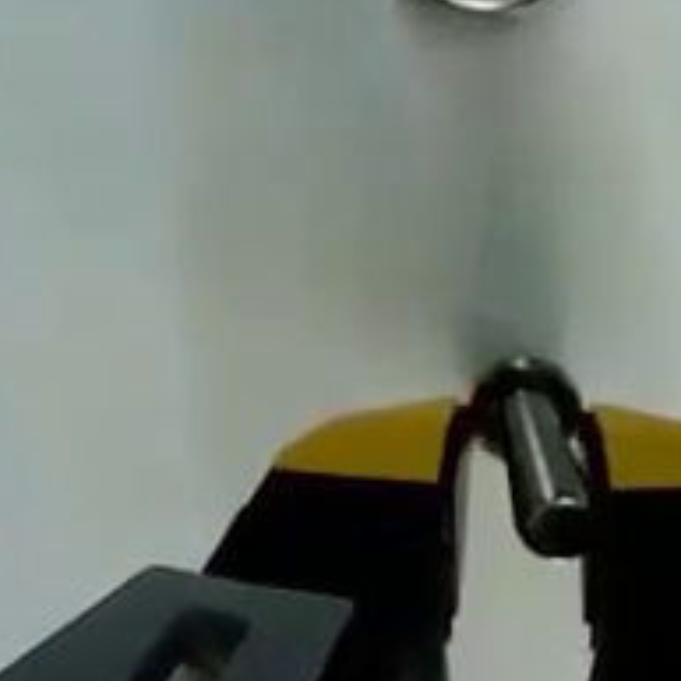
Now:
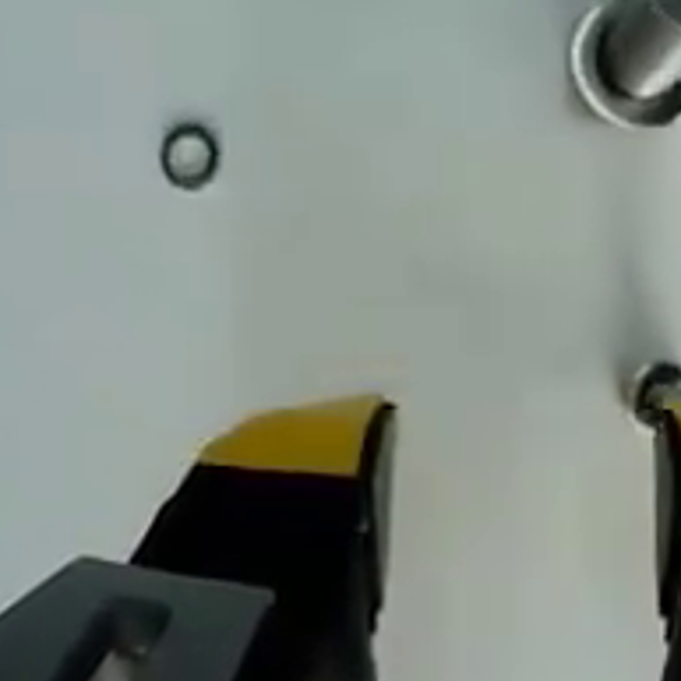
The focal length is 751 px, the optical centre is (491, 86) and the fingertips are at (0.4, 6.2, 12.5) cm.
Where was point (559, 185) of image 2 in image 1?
[391, 96]
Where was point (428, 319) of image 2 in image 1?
[248, 274]
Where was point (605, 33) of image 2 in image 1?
out of view
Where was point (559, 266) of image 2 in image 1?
[403, 205]
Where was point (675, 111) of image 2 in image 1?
out of view
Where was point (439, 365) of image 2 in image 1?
[266, 329]
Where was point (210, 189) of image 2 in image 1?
out of view
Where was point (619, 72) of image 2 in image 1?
out of view
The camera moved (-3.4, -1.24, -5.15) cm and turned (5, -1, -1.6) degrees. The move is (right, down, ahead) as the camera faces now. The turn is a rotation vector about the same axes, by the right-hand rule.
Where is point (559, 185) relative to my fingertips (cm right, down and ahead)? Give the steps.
In image 1: (391, 96)
Lens distortion: small
Corrected for the turn = (391, 96) rotated by (-5, 1, 1.6) degrees = (403, 159)
Shift in x = 403 - 559 = -156 px
Pixels from centre = 403 - 491 = -88 px
Depth = (focal length * move right - pixels from centre * move ahead) / shift = (751 * (-3.4) - (-88) * (-5.15)) / (-156) = (-2553.4 - 453.2) / (-156) = -3006.6 / (-156) = 19.3 cm
Right of the camera = (x - centre x) * depth / focal length = (559 - 491) * 19.3 / 751 = 1.7 cm
Down from the camera = (y - centre y) * depth / focal length = (185 - 86) * 19.3 / 751 = 2.5 cm
From the fingertips = (right, down, depth) - fingertips = (1.7, 2.5, 19.3) - (0.4, 6.2, 12.5) = (1.3, -3.7, 6.8) cm
Would closing now pinch that exact spot? no
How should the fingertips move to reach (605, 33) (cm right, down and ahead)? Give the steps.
In image 1: out of view, so can't triangulate
Depth: about 18.9 cm
Right of the camera = (x - centre x) * depth / focal length = (605 - 491) * 18.9 / 751 = 2.9 cm
Down from the camera = (y - centre y) * depth / focal length = (33 - 86) * 18.9 / 751 = -1.3 cm
From the fingertips = (right, down, depth) - fingertips = (2.9, -1.3, 18.9) - (0.4, 6.2, 12.5) = (2.5, -7.5, 6.4) cm
Would closing now pinch that exact spot? no
